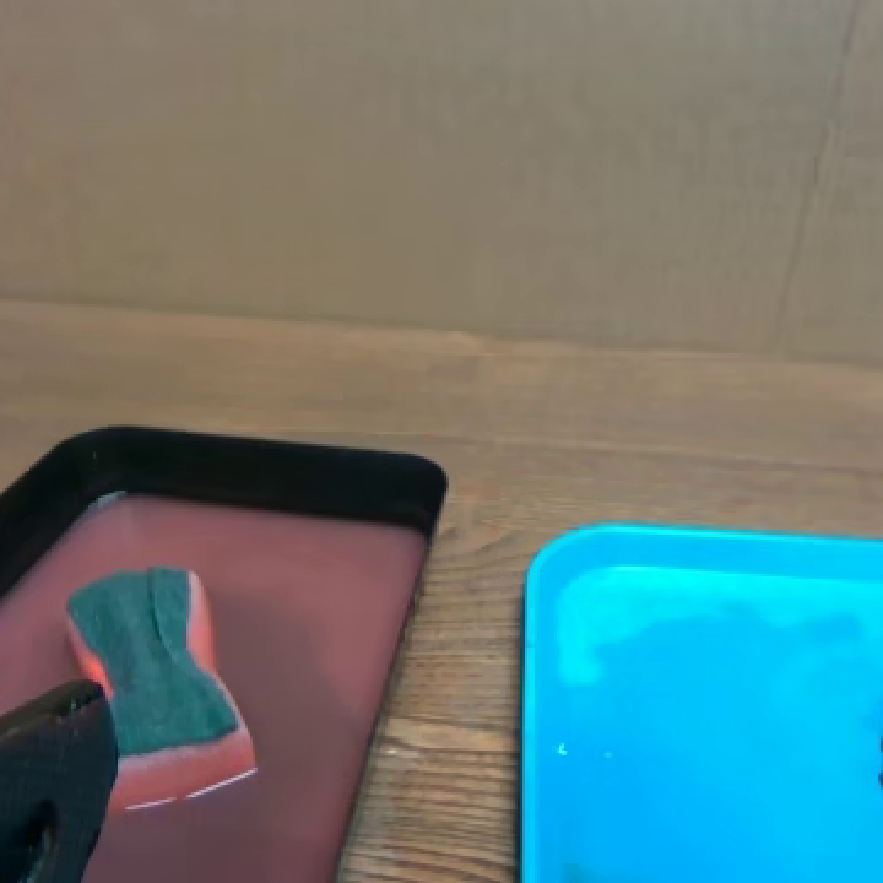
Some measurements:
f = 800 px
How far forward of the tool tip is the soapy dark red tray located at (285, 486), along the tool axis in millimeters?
~271 mm.
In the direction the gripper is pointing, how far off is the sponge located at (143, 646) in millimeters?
~152 mm.
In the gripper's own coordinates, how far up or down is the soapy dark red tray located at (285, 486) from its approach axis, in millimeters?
119 mm down.
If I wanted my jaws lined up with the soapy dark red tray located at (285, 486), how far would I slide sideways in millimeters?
107 mm left.
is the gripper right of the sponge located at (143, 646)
Yep.
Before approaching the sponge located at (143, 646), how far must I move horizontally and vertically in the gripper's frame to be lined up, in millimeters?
128 mm left and 118 mm down.
